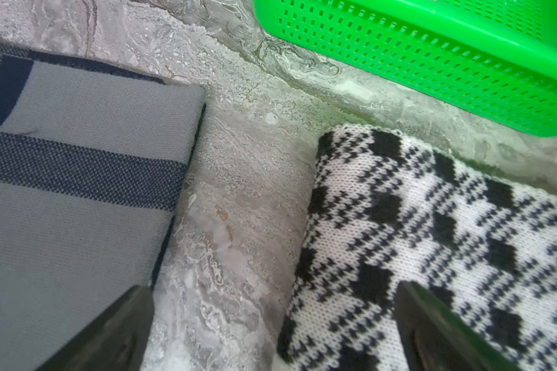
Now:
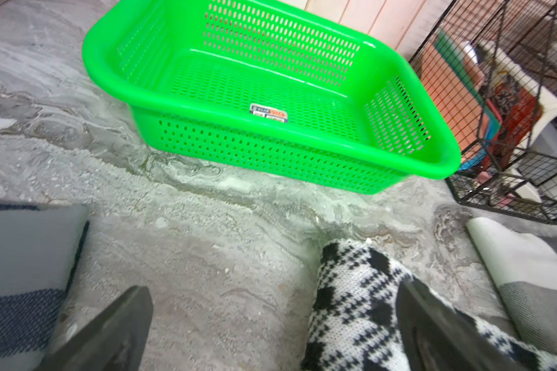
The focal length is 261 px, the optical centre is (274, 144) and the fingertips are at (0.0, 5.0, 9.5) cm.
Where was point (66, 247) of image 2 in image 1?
[187, 125]
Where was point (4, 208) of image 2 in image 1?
[137, 77]
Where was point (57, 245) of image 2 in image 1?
[180, 121]
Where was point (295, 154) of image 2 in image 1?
[442, 60]
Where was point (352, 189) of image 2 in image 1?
[509, 123]
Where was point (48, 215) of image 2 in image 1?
[172, 90]
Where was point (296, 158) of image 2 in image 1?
[442, 66]
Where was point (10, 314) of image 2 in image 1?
[147, 174]
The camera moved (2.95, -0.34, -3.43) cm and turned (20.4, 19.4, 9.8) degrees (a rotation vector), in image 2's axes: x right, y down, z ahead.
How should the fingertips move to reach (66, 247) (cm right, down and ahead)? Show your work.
In image 1: (187, 125)
Lens distortion: small
Without the rotation = (187, 125) rotated by (-20.4, -19.4, -9.8) degrees = (68, 255)
Shift in y = 255 − 247 = 8 px, too small to triangulate
Depth ≈ 17.7 cm
Right of the camera ≈ -14.1 cm
Down from the camera ≈ 6.5 cm
From the fingertips = (right, down, depth) − fingertips = (-14.1, 6.5, 17.7) − (0.0, 5.0, 9.5) = (-14.1, 1.5, 8.2) cm
Between the fingers? no
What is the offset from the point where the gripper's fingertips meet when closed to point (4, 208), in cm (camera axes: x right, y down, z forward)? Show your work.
In image 1: (137, 77)
Lens distortion: small, but non-square pixels can throw off triangulation
Depth ≈ 18.8 cm
Right of the camera ≈ -19.5 cm
Down from the camera ≈ 4.3 cm
From the fingertips = (right, down, depth) − fingertips = (-19.5, 4.3, 18.8) − (0.0, 5.0, 9.5) = (-19.5, -0.7, 9.3) cm
Between the fingers? no
